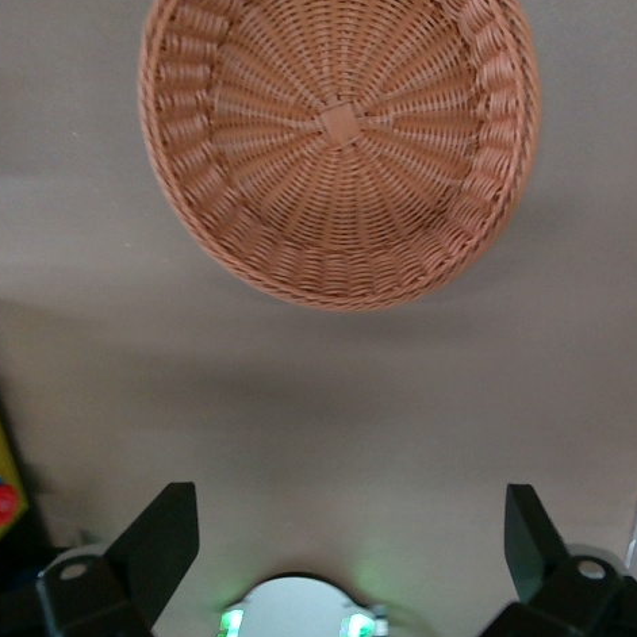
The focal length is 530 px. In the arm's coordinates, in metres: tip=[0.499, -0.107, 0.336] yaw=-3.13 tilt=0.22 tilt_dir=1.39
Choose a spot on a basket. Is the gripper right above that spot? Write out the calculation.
Basket: at (342, 135)
Going straight down, the gripper lands at: (392, 247)
Gap right in the picture ≈ -0.040 m
Gap up in the picture ≈ 0.093 m
Picture right, in the arm's axes = (cos(yaw), sin(yaw)) = (cos(-3.13), sin(-3.13)) = (-1.000, -0.012)
Picture up, in the arm's axes = (-sin(yaw), cos(yaw)) = (0.012, -1.000)
Move = gap right × picture right + gap up × picture up = -0.040 × (-1.000, -0.012) + 0.093 × (0.012, -1.000) = (0.041, -0.093) m
Target = tip + move = (0.499, -0.107) + (0.041, -0.093) = (0.540, -0.200) m
Distance to move = √(0.041² + (-0.093)²) = 0.102 m
Lined up (within 0.02 m)? 0.102 ≥ 0.02, so no
